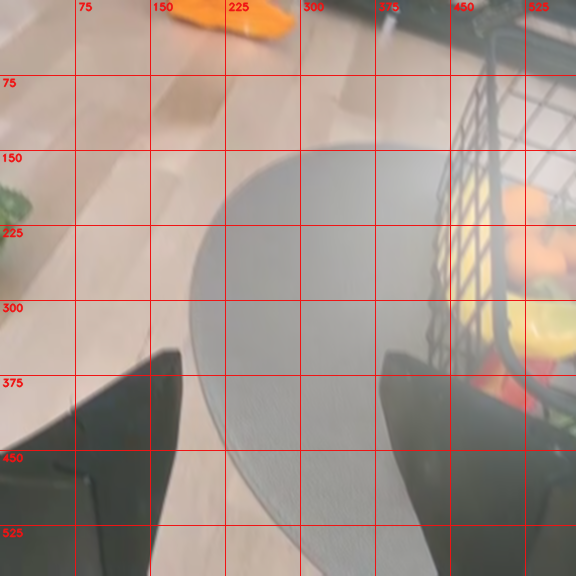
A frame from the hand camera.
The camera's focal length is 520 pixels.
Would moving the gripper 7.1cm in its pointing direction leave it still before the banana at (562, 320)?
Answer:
Yes
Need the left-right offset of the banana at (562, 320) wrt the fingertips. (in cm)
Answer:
Right 15.8cm
